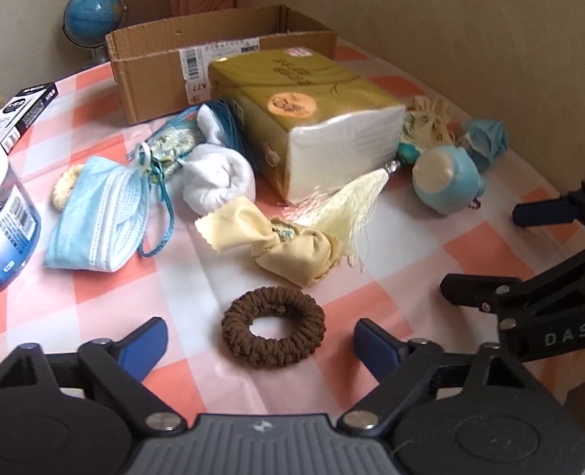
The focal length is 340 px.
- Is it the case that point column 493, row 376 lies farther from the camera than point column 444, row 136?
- nope
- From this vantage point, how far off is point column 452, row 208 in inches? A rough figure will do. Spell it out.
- eight inches
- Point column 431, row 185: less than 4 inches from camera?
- nope
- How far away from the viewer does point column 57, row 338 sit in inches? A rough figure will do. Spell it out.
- six inches
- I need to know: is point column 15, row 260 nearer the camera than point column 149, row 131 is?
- yep
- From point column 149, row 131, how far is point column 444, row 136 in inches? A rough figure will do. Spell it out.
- ten inches
